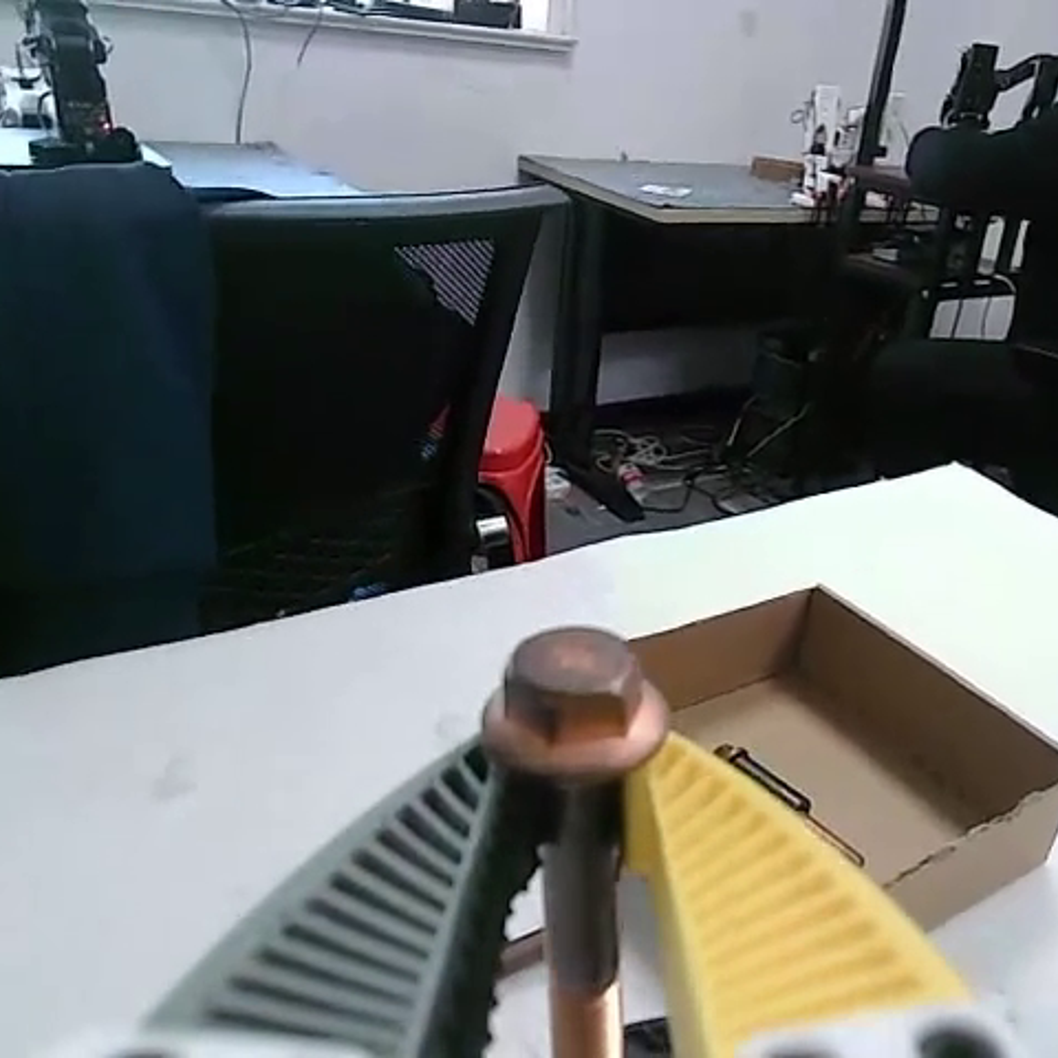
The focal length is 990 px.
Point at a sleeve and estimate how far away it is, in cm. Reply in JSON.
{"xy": [1041, 166], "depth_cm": 148.6}
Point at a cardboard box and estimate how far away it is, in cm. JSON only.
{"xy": [929, 781], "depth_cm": 43.8}
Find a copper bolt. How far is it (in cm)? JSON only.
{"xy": [576, 717], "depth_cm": 11.0}
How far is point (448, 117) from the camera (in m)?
2.10
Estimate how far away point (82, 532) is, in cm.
48.3
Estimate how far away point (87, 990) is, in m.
0.32
